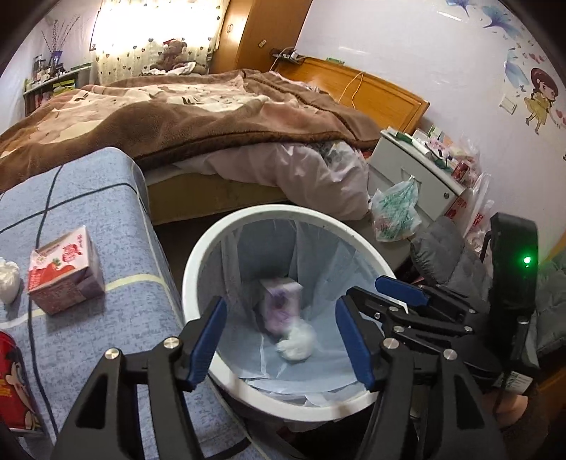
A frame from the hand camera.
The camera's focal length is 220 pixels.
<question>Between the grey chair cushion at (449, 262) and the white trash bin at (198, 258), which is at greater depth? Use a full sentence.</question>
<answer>Ranking the grey chair cushion at (449, 262) and the white trash bin at (198, 258) by depth, the farther comes out as the grey chair cushion.</answer>
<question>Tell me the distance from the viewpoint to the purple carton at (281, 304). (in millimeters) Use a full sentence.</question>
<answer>The camera is separated from the purple carton at (281, 304) by 300 mm.</answer>
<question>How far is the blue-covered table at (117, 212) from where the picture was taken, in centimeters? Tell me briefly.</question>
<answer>The depth of the blue-covered table at (117, 212) is 19.4 cm.</answer>
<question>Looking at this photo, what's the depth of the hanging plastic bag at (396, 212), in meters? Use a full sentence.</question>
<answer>From the viewpoint of this photo, the hanging plastic bag at (396, 212) is 0.712 m away.</answer>
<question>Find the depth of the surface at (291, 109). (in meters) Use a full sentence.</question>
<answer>The surface at (291, 109) has a depth from the camera of 0.724 m.</answer>
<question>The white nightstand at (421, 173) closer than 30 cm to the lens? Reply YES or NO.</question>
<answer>NO.</answer>
